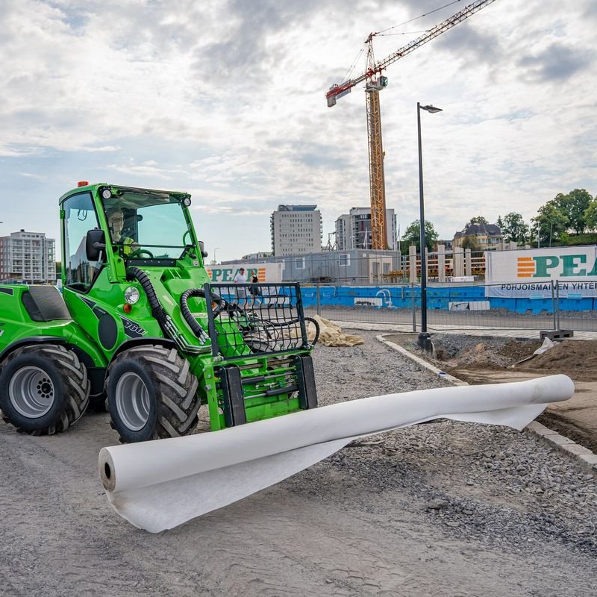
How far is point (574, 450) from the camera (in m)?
5.78
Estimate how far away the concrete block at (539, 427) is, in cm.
650.4
